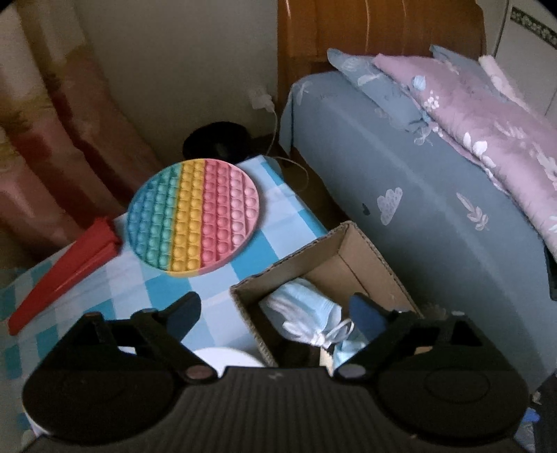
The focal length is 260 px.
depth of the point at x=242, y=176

About 0.379 metres from the camera.

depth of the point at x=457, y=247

About 0.484 metres from the camera.

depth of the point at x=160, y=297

About 0.288 metres from the camera.

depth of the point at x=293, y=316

About 0.217 metres from the camera.

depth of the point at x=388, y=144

About 0.616 metres from the camera.

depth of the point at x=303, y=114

About 0.861 metres from the camera.

